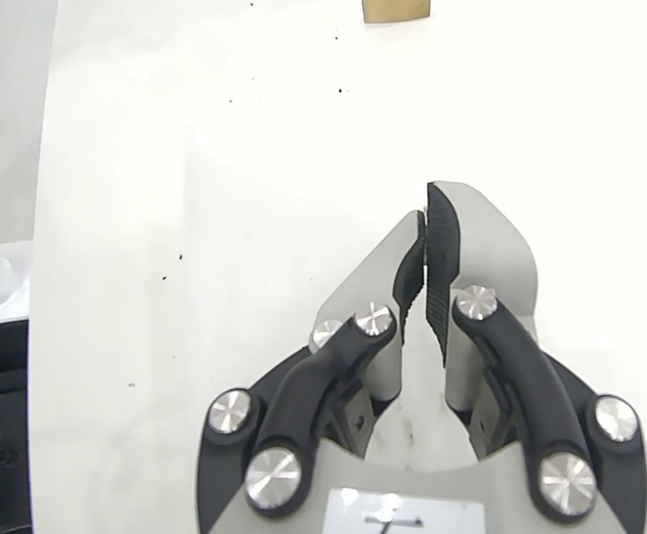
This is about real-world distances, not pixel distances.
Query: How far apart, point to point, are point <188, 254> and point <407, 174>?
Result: 11.4 cm
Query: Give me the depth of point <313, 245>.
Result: 19.4 cm
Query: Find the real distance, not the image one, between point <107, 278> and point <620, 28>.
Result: 32.9 cm
